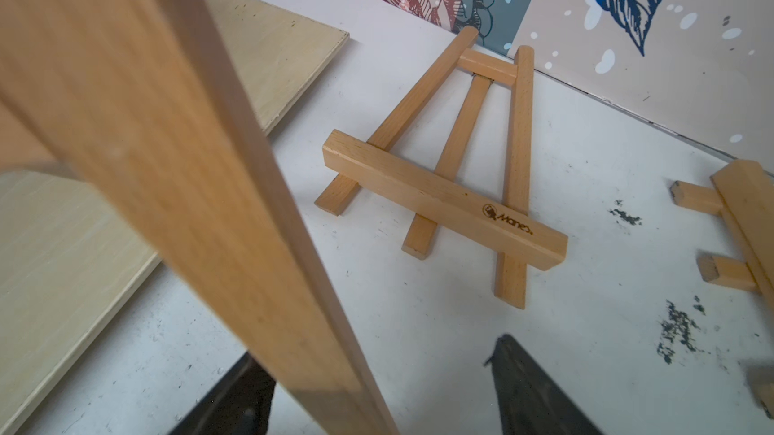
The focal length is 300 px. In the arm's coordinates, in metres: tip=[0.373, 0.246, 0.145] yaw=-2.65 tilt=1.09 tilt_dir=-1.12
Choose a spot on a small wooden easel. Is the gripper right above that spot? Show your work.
Small wooden easel: pixel (500, 225)
Spot straight below the gripper: (371, 383)
Gap right in the image ≈ 0.087 m
Gap up in the image ≈ 0.086 m
Image right, in the arm's axes = (cos(yaw), sin(yaw)) = (cos(-2.65), sin(-2.65)) = (-0.882, -0.472)
Image up, in the arm's axes = (-sin(yaw), cos(yaw)) = (0.472, -0.882)
Move = gap right · image right + gap up · image up = 0.087 · (-0.882, -0.472) + 0.086 · (0.472, -0.882) = (-0.036, -0.117) m
New position = tip + move = (0.373, 0.246) + (-0.036, -0.117) = (0.337, 0.129) m
Length of the move = √((-0.036)² + (-0.117)²) = 0.122 m
Lined up (within 0.02 m)? 0.122 ≥ 0.02, so no
